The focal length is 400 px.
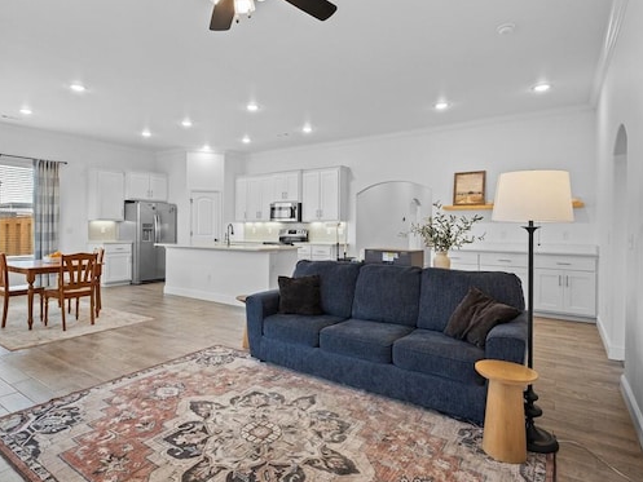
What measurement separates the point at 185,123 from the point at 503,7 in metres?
5.17

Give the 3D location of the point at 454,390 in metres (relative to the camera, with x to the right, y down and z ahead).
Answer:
(0.85, 0.97, 2.70)

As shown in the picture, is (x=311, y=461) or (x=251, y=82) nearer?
(x=311, y=461)

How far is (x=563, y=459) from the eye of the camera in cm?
234

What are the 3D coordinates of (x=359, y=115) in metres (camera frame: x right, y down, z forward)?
(0.58, -1.98, 6.35)

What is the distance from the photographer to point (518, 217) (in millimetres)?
2513

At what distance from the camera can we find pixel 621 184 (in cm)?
403

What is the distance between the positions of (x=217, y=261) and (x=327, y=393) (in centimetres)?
392

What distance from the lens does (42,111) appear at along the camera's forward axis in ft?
19.6

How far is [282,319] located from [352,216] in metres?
4.80

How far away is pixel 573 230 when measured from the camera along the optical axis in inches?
239

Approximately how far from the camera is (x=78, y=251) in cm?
777

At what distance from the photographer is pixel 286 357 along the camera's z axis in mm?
3472

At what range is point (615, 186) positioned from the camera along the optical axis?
4.05 meters

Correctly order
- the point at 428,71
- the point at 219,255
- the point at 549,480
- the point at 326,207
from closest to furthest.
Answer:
1. the point at 549,480
2. the point at 428,71
3. the point at 219,255
4. the point at 326,207

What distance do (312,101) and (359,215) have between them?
2.96 m

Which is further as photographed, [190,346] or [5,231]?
[5,231]

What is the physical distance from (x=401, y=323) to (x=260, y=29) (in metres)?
2.84

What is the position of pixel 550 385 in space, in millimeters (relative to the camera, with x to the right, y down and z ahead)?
(1823, 1155, 3392)

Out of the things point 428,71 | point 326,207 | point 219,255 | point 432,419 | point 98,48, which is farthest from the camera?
point 326,207

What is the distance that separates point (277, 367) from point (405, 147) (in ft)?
16.9

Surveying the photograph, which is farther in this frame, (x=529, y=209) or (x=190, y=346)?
(x=190, y=346)

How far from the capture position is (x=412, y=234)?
310 inches
